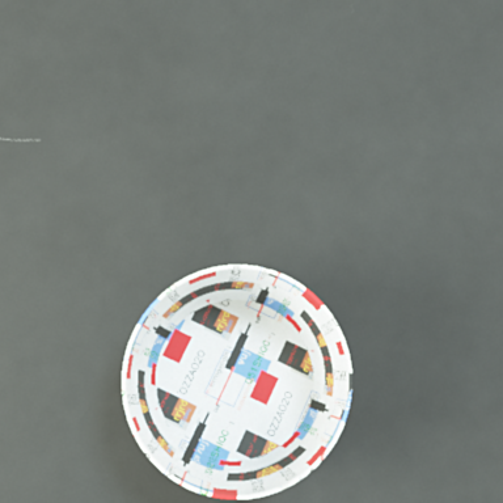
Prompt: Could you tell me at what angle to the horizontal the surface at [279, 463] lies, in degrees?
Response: 78

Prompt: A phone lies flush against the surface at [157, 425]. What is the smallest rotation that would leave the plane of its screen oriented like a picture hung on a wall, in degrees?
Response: 15

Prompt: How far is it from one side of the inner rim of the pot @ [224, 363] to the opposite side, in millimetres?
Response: 122

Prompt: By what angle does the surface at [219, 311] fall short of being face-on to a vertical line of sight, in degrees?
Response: 0

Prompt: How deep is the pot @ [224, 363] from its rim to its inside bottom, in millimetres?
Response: 68

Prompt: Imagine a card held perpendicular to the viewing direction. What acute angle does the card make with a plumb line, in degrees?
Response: 79

